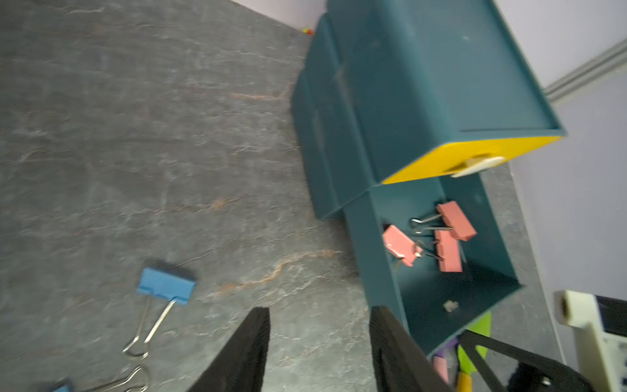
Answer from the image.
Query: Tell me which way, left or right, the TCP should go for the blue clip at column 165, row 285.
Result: I'd say left.
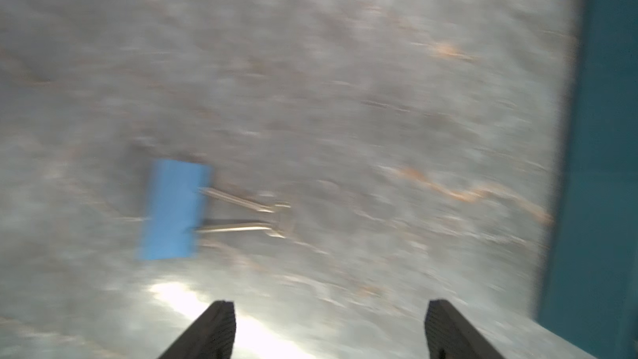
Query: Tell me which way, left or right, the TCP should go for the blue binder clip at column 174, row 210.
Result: I'd say left.
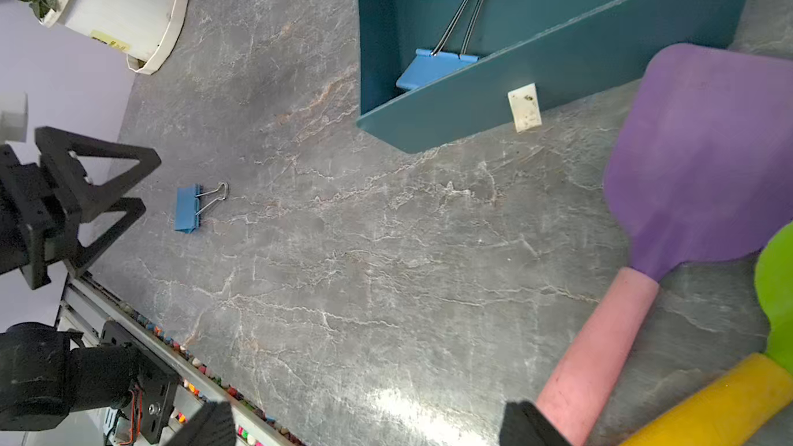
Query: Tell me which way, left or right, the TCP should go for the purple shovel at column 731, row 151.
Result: I'd say right.
